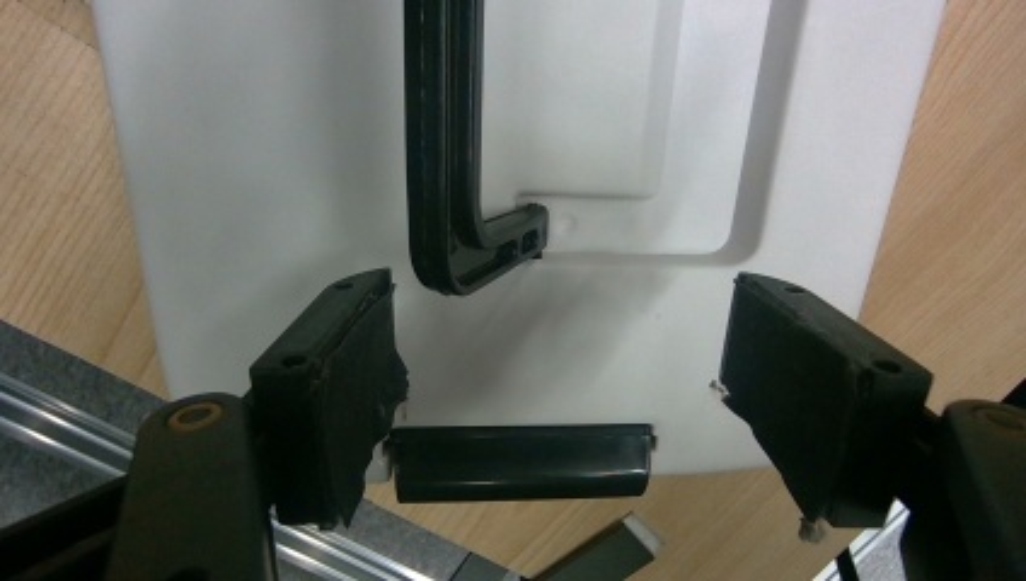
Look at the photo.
real length of the black latch ... 7.0 centimeters
width of the black latch in scene ... 2.0 centimeters
direct distance the black latch at (514, 463)–the lid at (279, 156) ... 9.7 centimeters
